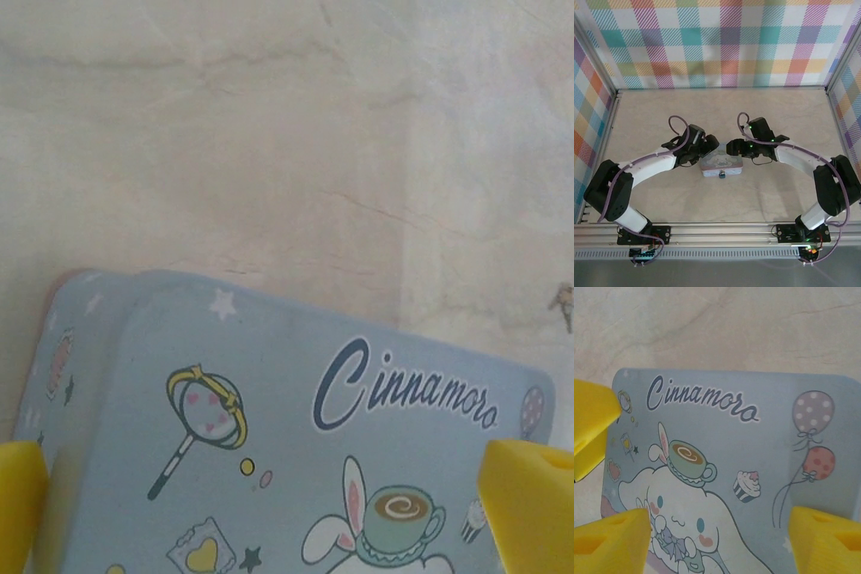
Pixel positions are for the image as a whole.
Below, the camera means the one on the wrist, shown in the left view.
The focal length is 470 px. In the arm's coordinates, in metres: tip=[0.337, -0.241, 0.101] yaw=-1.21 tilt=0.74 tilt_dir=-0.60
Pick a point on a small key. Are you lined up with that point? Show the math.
Small key: pixel (567, 306)
Where the gripper would land if lowered straight down: (252, 460)
Error right in the image: about 0.335 m
Error up in the image: about 0.006 m
Image right, in the arm's axes = (cos(yaw), sin(yaw)) = (cos(-1.21), sin(-1.21)) = (0.353, -0.936)
Image up, in the arm's axes = (-sin(yaw), cos(yaw)) = (0.936, 0.353)
Move = error right * image right + error up * image up = 0.335 * (0.353, -0.936) + 0.006 * (0.936, 0.353) = (0.124, -0.311) m
Target = tip + move = (0.337, -0.241) + (0.124, -0.311) = (0.461, -0.552) m
Distance to move = sqrt(0.124^2 + (-0.311)^2) = 0.335 m
Lined up (within 0.02 m)? 0.335 >= 0.02, so no
